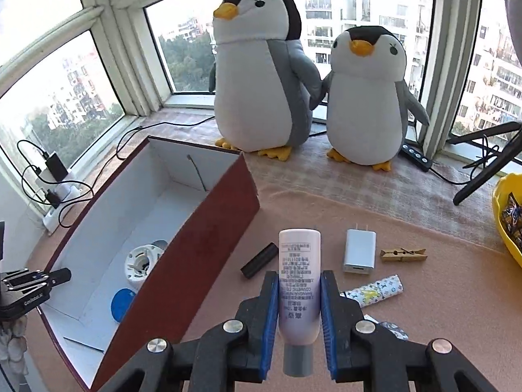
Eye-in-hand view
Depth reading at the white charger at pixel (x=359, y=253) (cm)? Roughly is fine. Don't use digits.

Twenty-eight centimetres

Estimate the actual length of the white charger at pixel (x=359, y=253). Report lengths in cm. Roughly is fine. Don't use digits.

Five centimetres

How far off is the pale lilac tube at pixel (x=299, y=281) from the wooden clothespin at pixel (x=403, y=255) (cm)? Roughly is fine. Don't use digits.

Twenty-two centimetres

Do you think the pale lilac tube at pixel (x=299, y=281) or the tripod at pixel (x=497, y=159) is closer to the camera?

The pale lilac tube

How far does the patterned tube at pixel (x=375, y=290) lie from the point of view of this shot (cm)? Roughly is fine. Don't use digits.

Twenty-six centimetres

